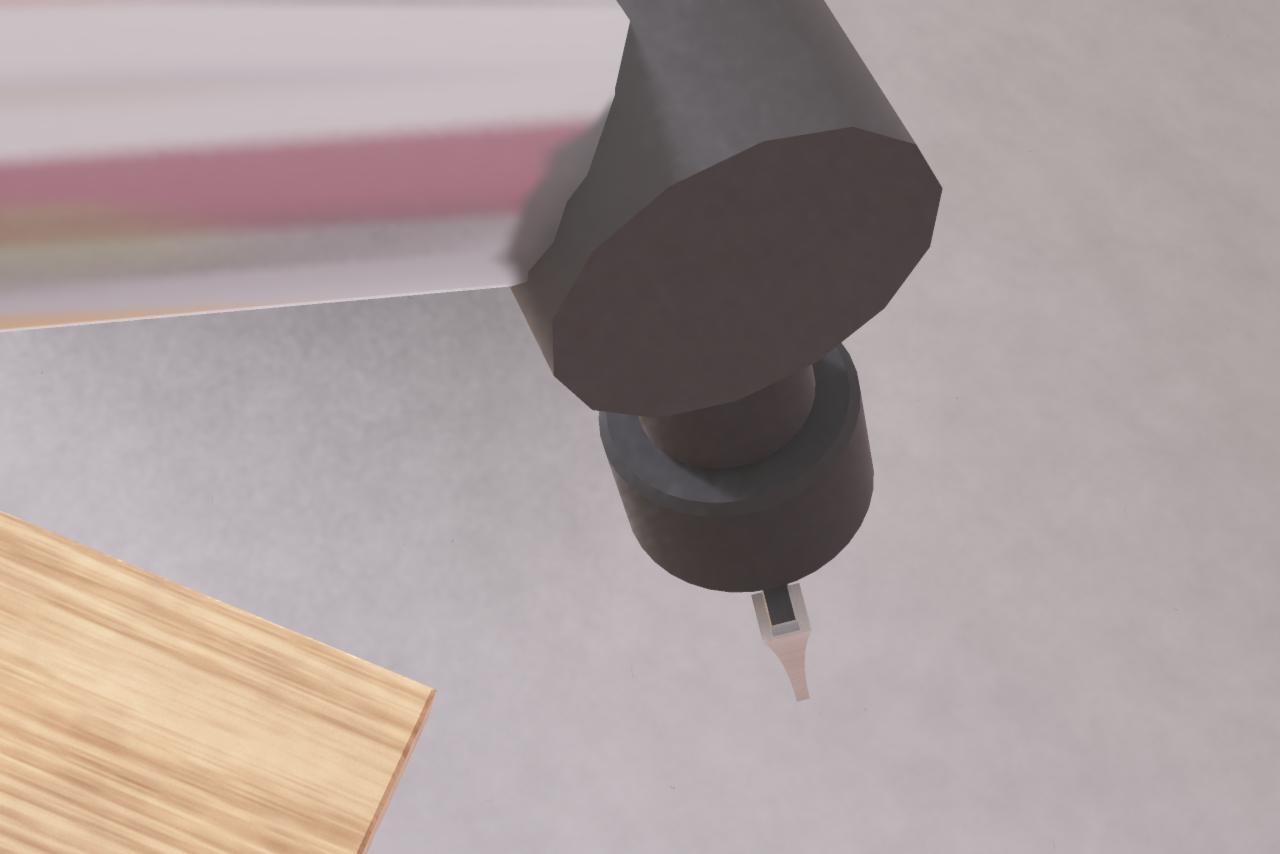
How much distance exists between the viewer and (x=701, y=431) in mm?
616

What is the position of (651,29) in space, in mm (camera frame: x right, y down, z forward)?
(3, -89, 498)

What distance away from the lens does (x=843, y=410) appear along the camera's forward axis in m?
0.64

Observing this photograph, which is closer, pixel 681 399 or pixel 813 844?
pixel 681 399

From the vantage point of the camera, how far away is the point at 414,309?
6.711 feet

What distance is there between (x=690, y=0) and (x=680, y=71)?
0.02 metres

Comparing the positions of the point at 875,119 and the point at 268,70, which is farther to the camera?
the point at 875,119

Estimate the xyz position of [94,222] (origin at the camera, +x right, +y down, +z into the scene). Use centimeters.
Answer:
(-10.4, -3.9, 42.5)

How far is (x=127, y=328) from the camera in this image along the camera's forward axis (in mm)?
1954

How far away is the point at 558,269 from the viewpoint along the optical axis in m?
0.50

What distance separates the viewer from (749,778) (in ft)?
5.99

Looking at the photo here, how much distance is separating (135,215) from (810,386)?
252 millimetres

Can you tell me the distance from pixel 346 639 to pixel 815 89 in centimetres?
137.3

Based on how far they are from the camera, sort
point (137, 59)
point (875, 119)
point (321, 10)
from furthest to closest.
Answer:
point (875, 119)
point (321, 10)
point (137, 59)

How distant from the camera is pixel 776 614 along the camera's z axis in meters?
0.66

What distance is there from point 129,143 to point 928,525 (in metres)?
1.66

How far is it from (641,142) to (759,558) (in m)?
0.20

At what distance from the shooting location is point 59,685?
0.87 metres

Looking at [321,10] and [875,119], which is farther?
[875,119]

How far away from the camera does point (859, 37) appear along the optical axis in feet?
7.98

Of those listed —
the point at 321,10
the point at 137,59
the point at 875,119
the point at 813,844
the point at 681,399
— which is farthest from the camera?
the point at 813,844

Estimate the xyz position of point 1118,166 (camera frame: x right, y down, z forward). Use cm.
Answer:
(51.8, -28.2, 240.3)

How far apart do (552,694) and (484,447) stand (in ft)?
0.83
